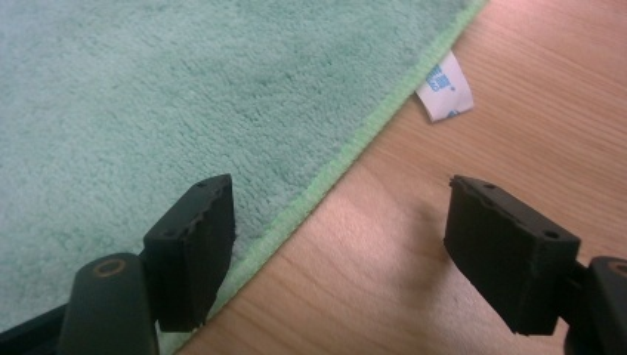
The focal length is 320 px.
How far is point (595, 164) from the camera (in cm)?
12.1
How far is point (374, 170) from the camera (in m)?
0.117
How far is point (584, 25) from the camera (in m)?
0.145
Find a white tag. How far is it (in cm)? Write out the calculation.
Location: (445, 92)
Opposite edges: (433, 70), (455, 114)
Apparent size = √((455 - 433)² + (114 - 70)²) = 49 px
Real size ≈ 1.9 cm
Depth = focal length × real size / apparent size = 320 × 1.9 / 49 = 12.4 cm
